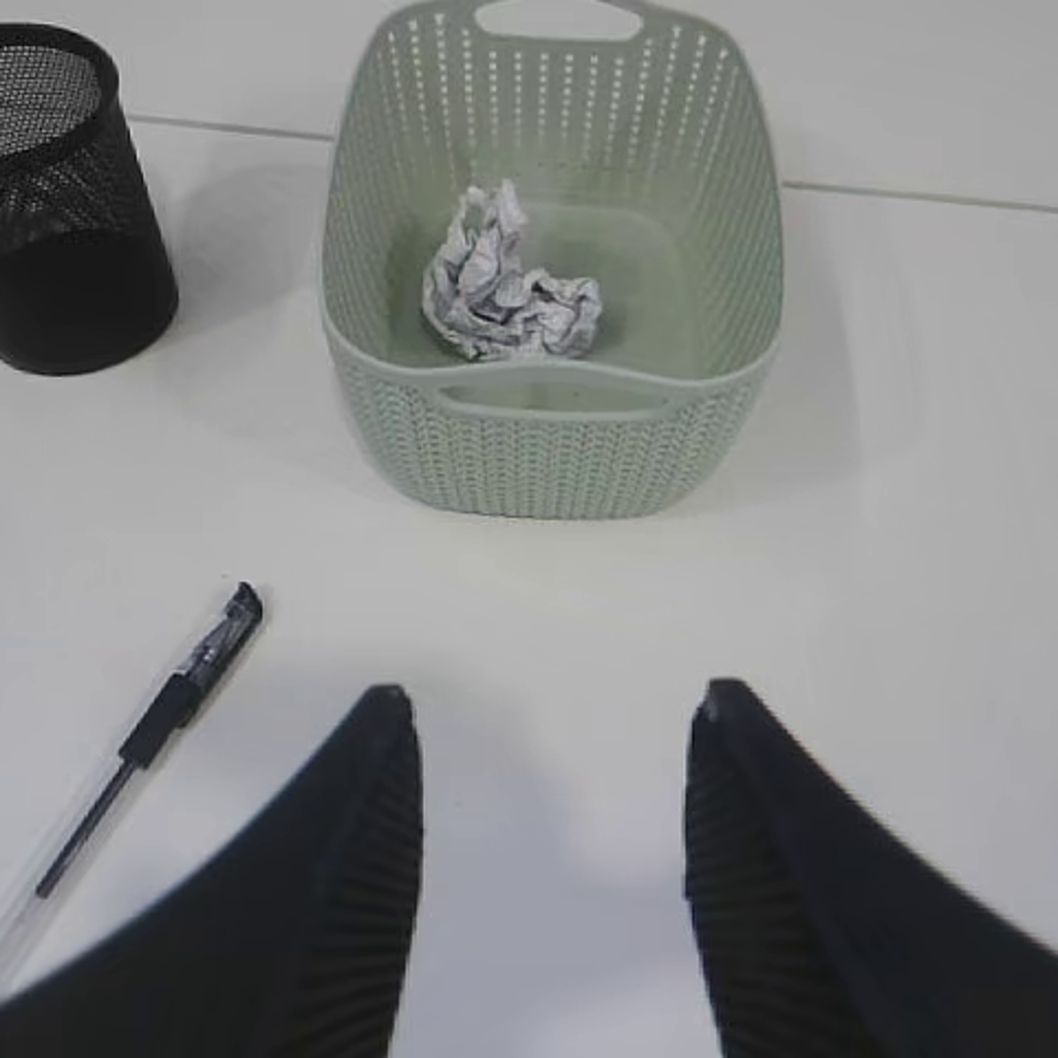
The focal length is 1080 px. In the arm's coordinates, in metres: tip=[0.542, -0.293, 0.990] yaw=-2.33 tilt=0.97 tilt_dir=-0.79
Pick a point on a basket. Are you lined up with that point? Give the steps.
Basket: pixel (549, 455)
Spot straight below the gripper: (505, 975)
Offset right in the picture ≈ 0.012 m
Offset up in the picture ≈ 0.148 m
Picture right, in the arm's axes = (cos(yaw), sin(yaw)) = (cos(-2.33), sin(-2.33)) = (-0.688, -0.725)
Picture up, in the arm's axes = (-sin(yaw), cos(yaw)) = (0.725, -0.688)
Move = offset right × picture right + offset up × picture up = 0.012 × (-0.688, -0.725) + 0.148 × (0.725, -0.688) = (0.099, -0.111) m
Target = tip + move = (0.542, -0.293) + (0.099, -0.111) = (0.641, -0.404) m
Distance to move = √(0.099² + (-0.111)²) = 0.149 m
Lined up (within 0.02 m)? 0.149 ≥ 0.02, so no
